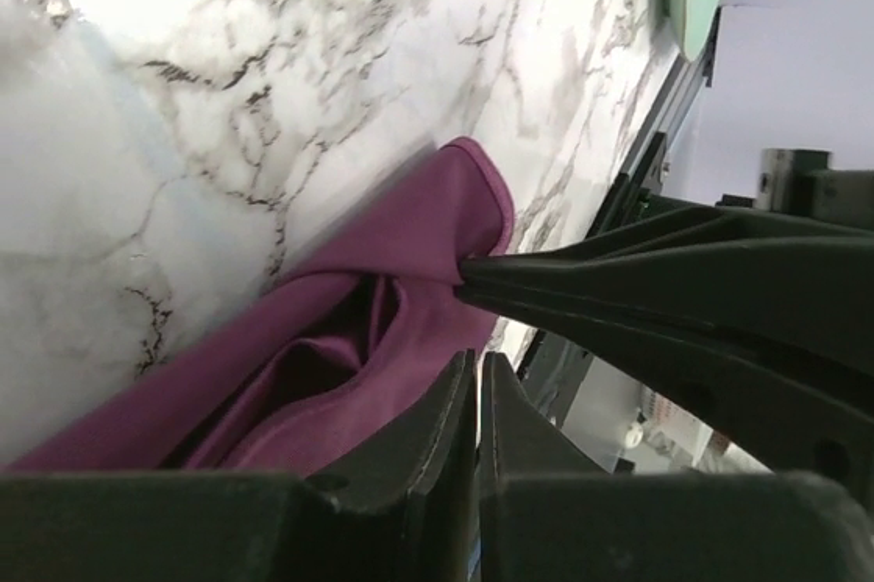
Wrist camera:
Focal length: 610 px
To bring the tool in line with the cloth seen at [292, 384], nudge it left.
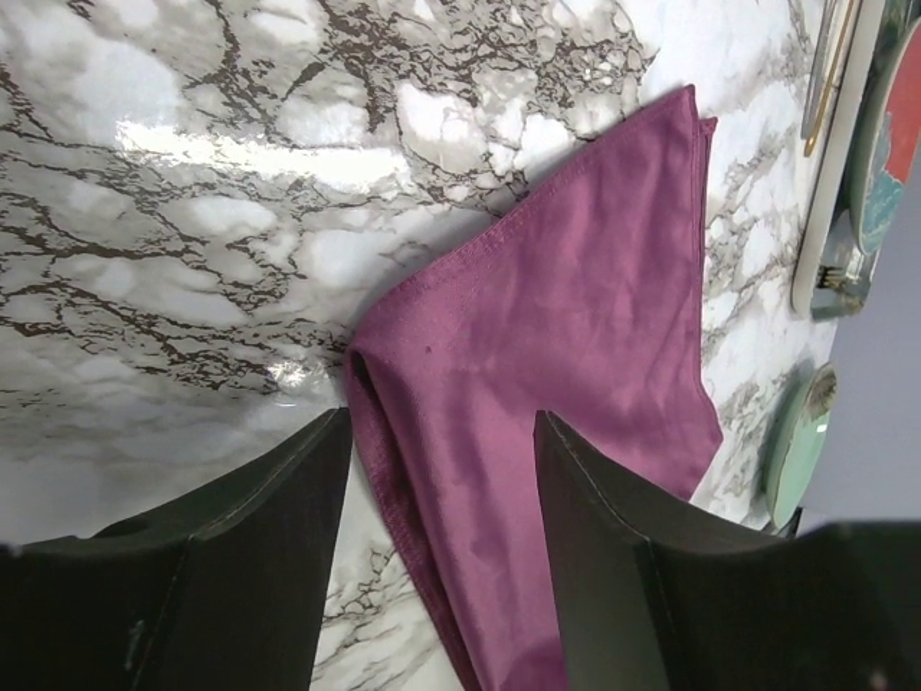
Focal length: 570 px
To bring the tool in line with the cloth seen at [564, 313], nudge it right.
